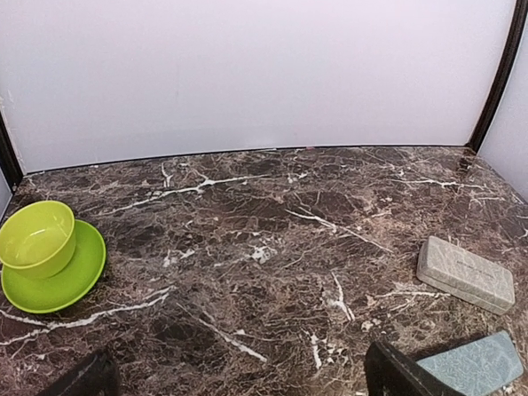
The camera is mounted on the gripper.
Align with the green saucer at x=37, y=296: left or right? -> Left
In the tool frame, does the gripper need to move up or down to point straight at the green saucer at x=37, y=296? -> Down
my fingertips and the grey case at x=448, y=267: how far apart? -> Approx. 14 inches
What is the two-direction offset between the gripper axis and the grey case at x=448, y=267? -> Right: 11 inches; down: 5 inches
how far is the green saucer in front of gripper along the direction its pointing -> Approx. 7 inches
